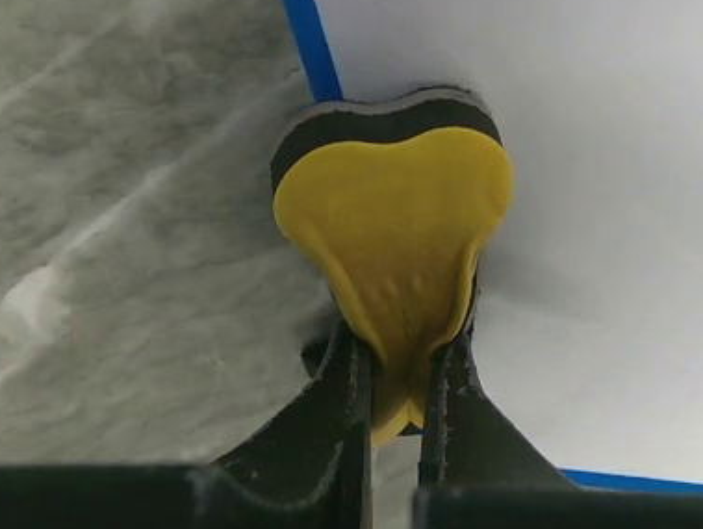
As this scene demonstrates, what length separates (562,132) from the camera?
5.04 inches

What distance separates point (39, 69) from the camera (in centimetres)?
13.8

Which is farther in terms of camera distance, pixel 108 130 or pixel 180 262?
pixel 180 262

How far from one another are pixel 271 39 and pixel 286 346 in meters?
0.08

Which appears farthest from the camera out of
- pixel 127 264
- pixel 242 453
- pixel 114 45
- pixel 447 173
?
pixel 127 264

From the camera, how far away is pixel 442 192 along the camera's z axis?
11.5cm

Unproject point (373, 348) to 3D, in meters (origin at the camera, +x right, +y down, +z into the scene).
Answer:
(0.004, 0.014, 0.124)

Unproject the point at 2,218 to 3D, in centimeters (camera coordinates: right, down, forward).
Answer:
(-6.7, -0.9, 14.9)

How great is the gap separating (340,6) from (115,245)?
7.3 centimetres

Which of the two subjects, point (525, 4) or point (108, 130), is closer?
point (525, 4)

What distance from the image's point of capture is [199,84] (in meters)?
0.15

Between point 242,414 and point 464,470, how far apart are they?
0.13 metres

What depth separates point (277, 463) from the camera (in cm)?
8.0

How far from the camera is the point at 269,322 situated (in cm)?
18.5

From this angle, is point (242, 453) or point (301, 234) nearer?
point (242, 453)

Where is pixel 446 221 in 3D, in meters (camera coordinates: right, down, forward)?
(0.016, -0.007, 0.117)

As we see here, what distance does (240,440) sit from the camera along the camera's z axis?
202 mm

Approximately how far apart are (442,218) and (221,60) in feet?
0.20

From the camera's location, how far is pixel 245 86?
0.15m

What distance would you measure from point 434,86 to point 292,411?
6.2cm

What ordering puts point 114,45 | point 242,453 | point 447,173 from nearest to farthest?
point 242,453
point 447,173
point 114,45

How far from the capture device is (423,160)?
0.11 m

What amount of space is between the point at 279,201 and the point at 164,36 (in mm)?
49
